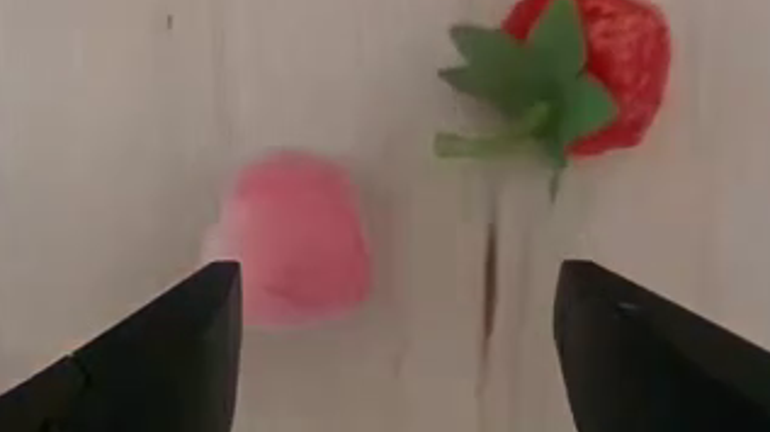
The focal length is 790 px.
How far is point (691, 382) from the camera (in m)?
0.07
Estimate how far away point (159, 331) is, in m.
0.08
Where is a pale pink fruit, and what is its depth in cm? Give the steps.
Location: (287, 229)
Edge pixels: (211, 257), (360, 222)
Size in the image = √((360 − 211)² + (257 − 222)²) = 153 px
Actual size ≈ 2.6 cm
Depth = focal length × actual size / size in the image = 790 × 2.6 / 153 = 13.4 cm
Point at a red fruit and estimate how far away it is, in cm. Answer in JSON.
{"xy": [623, 20], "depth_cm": 12.8}
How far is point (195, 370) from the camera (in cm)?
9.0
